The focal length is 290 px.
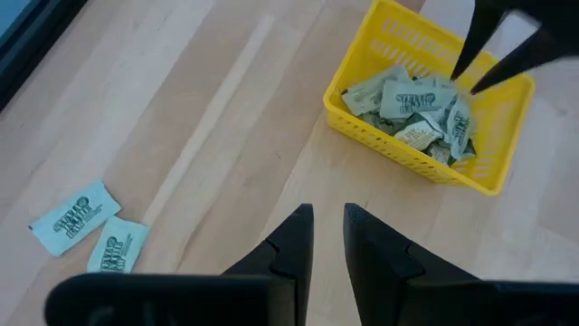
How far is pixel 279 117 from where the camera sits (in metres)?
0.272

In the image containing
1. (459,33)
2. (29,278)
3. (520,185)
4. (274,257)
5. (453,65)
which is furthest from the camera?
(459,33)

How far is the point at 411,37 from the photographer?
10.16 inches

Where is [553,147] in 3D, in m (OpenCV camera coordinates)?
(0.272, -0.020, 0.302)

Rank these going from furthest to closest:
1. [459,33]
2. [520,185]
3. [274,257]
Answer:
[459,33] > [520,185] > [274,257]

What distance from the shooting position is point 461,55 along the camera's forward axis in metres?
0.206

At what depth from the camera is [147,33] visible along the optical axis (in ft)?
0.891

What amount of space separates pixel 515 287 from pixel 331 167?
0.234 m

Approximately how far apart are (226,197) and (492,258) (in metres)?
0.251

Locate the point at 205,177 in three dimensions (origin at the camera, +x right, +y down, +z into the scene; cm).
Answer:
(-7.5, 1.0, 25.3)

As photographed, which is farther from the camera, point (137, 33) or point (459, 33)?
point (459, 33)

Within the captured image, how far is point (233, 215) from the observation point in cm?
25.0

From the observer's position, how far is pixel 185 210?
24.5 centimetres

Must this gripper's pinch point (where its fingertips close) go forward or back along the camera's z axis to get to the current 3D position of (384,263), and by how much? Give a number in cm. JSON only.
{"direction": "back", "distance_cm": 4.4}

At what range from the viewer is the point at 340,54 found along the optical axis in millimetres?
292

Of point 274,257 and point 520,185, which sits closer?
point 274,257

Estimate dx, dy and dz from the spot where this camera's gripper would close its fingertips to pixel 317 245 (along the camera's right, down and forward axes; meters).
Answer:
(0.011, 0.050, 0.144)

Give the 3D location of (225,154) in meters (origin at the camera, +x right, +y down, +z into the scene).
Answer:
(-0.059, -0.010, 0.259)

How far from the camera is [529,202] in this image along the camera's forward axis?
0.286m

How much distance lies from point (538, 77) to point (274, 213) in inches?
12.67

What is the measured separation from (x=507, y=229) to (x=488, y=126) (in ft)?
0.335

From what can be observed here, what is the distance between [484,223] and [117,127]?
34.7 cm

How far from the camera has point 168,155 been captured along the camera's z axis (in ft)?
0.828

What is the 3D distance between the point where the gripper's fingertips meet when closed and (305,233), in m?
0.031

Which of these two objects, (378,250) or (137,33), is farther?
(137,33)

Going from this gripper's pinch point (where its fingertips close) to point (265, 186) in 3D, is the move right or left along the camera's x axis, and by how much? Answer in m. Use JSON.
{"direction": "left", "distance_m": 0.034}

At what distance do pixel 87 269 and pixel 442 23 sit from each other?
409 millimetres
